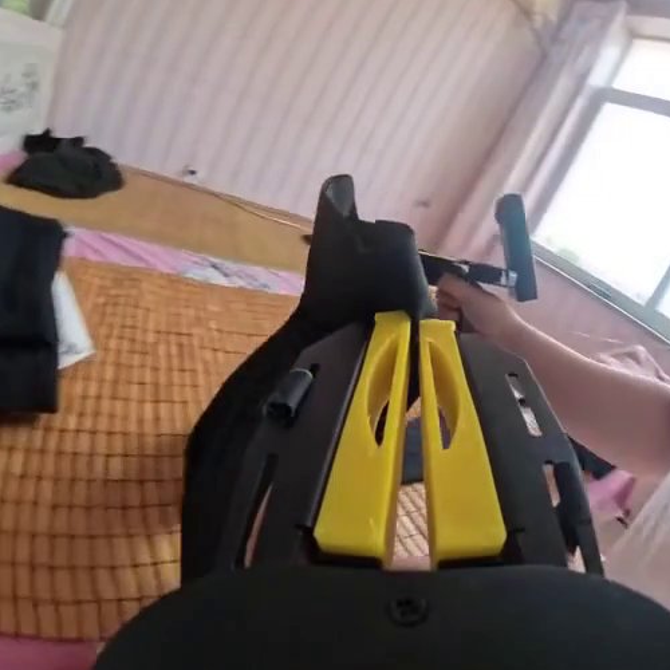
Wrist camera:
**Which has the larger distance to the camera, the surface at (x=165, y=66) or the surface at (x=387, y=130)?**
surface at (x=387, y=130)

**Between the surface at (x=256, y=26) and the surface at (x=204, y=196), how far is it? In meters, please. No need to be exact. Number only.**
1.0

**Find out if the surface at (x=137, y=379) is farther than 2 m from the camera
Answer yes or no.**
no

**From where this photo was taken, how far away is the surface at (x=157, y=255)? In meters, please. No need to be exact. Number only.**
1.2

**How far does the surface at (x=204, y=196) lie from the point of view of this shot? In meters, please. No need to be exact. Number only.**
1.9

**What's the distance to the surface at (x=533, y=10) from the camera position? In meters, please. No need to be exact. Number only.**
1.7

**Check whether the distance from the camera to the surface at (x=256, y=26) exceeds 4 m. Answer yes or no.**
no

